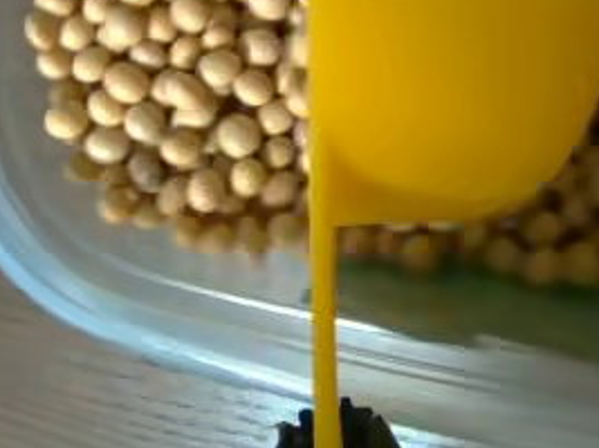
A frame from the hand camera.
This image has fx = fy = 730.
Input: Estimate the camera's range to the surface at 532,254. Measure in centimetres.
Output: Approx. 11.7 cm
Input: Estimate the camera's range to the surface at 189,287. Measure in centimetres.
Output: Approx. 11.8 cm
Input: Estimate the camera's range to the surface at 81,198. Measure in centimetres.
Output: Approx. 12.3 cm
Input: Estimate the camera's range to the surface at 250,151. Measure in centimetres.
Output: Approx. 12.1 cm
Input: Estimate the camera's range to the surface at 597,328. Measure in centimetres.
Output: Approx. 10.8 cm
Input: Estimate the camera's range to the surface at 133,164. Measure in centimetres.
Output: Approx. 12.4 cm
